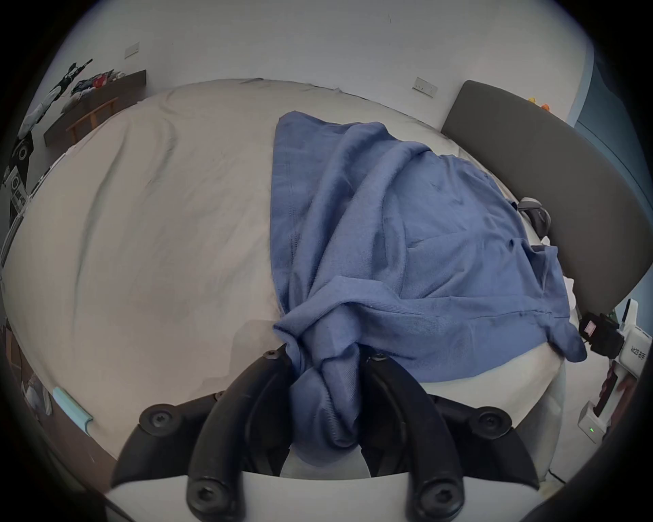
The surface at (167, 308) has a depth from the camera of 9.0 centimetres.
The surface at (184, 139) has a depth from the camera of 20.1 centimetres.
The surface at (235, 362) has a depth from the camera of 8.8 centimetres.
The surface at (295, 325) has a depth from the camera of 11.3 centimetres.
